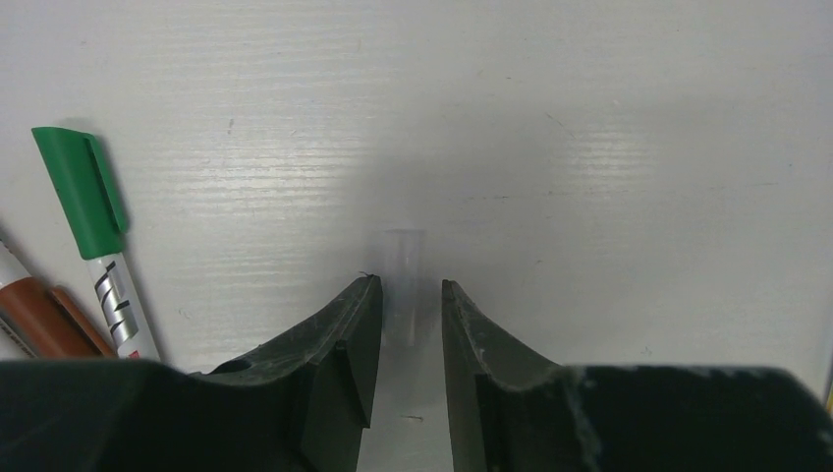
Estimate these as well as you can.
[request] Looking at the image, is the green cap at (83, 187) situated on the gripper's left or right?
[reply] Left
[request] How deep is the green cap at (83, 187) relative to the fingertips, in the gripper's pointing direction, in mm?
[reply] 12mm
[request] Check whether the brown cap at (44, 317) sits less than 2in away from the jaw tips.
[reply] No
